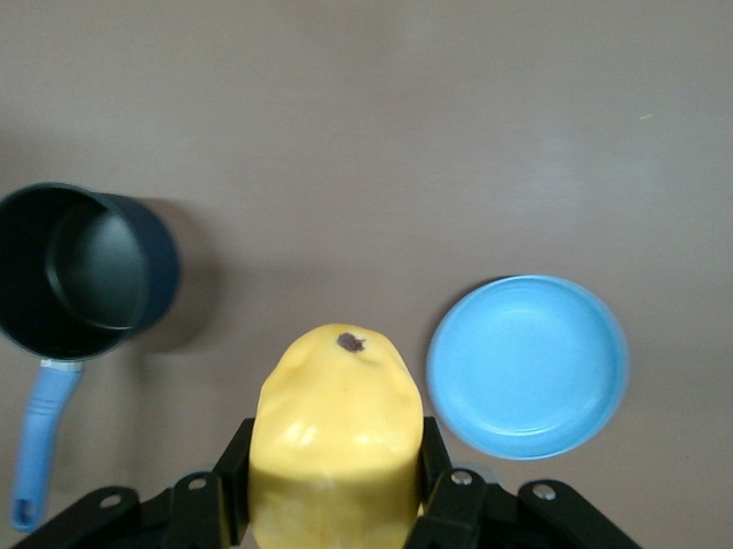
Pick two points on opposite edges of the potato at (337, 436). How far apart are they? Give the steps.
Physical size ≈ 5.1 cm
Opposite edges: (252, 436), (422, 436)
Apparent size = 422 - 252 = 170 px
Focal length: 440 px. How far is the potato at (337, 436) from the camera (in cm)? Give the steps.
Distance = focal length · physical size / apparent size = 440 · 5.1 / 170 = 13.2 cm
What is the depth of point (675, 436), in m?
0.473
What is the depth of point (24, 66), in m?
0.476
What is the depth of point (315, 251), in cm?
47.7
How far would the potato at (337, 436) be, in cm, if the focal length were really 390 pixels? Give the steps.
Distance = focal length · physical size / apparent size = 390 · 5.1 / 170 = 11.7 cm
